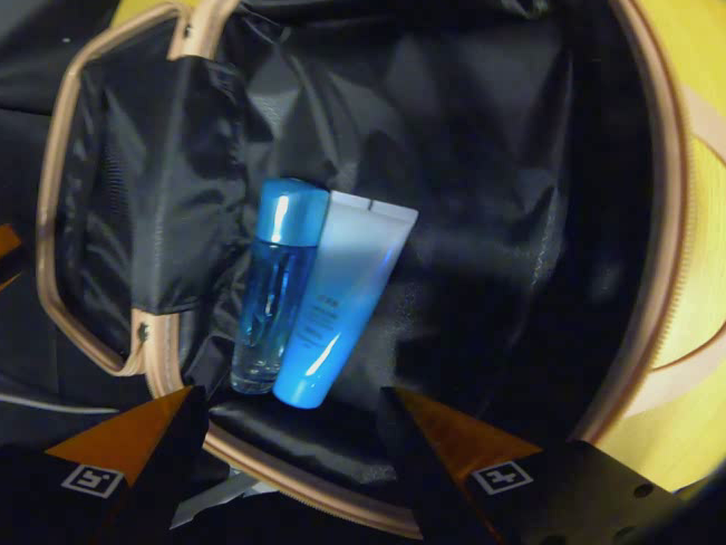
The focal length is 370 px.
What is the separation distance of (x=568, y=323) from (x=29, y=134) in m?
0.850

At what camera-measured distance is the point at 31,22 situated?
23.9 cm

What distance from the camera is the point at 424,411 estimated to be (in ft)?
0.439

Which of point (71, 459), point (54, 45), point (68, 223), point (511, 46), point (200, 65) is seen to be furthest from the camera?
point (54, 45)

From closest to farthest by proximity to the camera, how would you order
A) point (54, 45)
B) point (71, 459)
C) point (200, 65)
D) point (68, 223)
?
1. point (71, 459)
2. point (200, 65)
3. point (68, 223)
4. point (54, 45)

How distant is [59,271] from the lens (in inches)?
10.50

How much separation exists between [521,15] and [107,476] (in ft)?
0.856

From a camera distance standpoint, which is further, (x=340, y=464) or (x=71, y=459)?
(x=340, y=464)

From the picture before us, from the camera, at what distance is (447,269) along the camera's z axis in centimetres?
17.0

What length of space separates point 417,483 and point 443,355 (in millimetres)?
86

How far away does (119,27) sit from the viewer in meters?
0.190

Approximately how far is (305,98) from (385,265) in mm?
124

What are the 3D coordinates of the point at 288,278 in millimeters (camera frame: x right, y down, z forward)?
(-39, 4, 186)

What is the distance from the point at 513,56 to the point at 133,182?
25.4 centimetres

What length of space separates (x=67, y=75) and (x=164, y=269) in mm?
321

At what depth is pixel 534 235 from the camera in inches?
5.70

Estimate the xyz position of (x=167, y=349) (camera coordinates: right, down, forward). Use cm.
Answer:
(-11.0, 5.3, 18.1)

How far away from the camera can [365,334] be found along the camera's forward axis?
191mm

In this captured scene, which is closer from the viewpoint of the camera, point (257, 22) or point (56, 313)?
point (257, 22)

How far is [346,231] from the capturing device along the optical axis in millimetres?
188

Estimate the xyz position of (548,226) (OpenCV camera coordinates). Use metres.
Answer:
(0.082, -0.020, 0.140)

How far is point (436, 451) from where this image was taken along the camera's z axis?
9.9 cm
